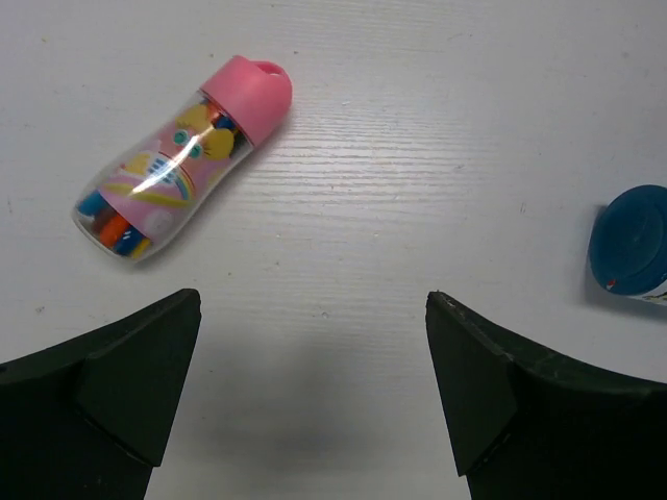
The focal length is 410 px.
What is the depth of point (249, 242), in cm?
24.9
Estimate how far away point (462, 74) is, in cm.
25.7
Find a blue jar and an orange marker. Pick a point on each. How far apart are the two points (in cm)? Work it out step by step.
Blue jar: pixel (628, 239), depth ≈ 22.7 cm
Orange marker: pixel (117, 226), depth ≈ 20.3 cm
Offset across the image ≈ 27.4 cm
Depth offset = 22.7 − 20.3 = 2.4 cm
Total distance = √(offset across the image² + depth offset²) = √(27.4² + 2.4²) = 27.5 cm
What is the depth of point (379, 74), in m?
0.254
